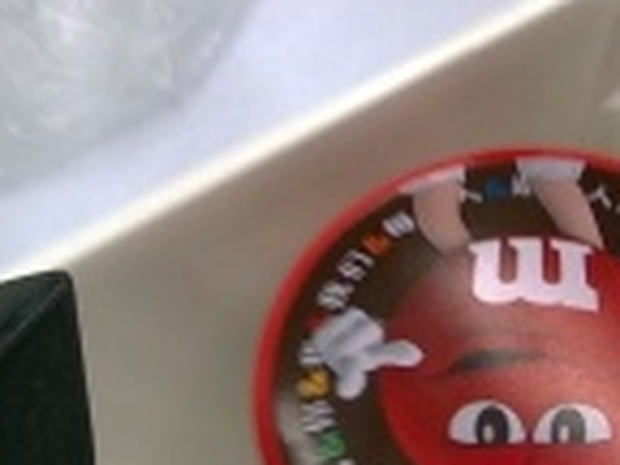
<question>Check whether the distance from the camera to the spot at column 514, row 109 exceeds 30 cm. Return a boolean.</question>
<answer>False</answer>
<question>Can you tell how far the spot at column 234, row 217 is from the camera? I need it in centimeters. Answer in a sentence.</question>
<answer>The estimated depth of the spot at column 234, row 217 from the camera is 13.0 cm.</answer>
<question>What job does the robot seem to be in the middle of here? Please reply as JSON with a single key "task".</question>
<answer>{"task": "possibly reaching toward a round item in a pale container, though the exact job isn't clear"}</answer>
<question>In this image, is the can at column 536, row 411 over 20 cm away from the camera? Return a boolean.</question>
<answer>False</answer>
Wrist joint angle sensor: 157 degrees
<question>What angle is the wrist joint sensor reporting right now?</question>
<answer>157 degrees</answer>
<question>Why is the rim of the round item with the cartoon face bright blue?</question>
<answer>It isn't blue; the rim is red.</answer>
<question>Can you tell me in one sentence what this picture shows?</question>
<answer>A blurry close-up shows a round, red-rimmed item with an upside-down red M&M's character on it, beside a pale edge, with a dark object at the lower left and something clear and crinkly at the upper left.</answer>
